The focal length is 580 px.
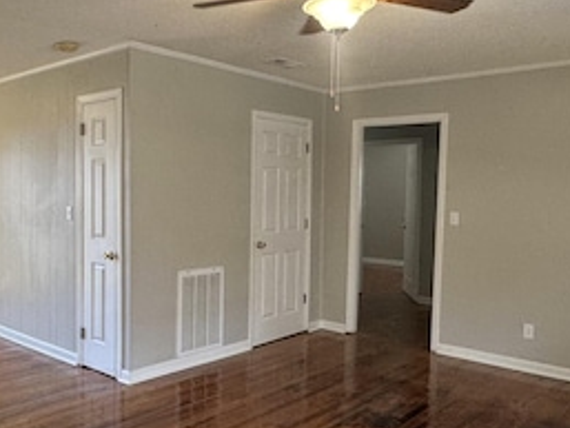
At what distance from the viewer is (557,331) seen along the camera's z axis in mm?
5063

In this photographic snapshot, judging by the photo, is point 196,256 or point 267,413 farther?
point 196,256

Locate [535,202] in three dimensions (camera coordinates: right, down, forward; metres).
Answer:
(1.92, -0.09, 5.15)

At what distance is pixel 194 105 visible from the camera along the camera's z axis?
463cm

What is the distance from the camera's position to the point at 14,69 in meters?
4.79

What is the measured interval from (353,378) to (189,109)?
2.46m

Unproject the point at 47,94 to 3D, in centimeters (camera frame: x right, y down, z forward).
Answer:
(-206, -104, 475)

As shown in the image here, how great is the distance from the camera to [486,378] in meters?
4.94

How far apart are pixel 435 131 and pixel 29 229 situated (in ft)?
16.9

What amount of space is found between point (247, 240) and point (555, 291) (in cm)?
246

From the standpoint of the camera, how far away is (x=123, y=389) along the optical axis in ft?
13.4

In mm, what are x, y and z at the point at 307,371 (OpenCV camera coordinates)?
(124, 1262, 4788)

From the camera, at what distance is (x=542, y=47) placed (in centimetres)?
459

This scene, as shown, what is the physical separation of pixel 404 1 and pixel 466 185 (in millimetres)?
2968

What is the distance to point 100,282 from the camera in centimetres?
434

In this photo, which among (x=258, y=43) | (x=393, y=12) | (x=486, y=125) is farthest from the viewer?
(x=486, y=125)

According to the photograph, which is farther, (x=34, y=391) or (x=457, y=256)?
(x=457, y=256)

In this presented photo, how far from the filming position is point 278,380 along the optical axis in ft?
14.8

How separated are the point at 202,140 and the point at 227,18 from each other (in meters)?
1.38

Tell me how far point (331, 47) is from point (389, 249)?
24.3 ft

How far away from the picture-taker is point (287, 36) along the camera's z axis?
4.01 metres

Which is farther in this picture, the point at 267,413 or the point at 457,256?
the point at 457,256

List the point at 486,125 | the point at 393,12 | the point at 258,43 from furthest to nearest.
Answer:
the point at 486,125 > the point at 258,43 > the point at 393,12
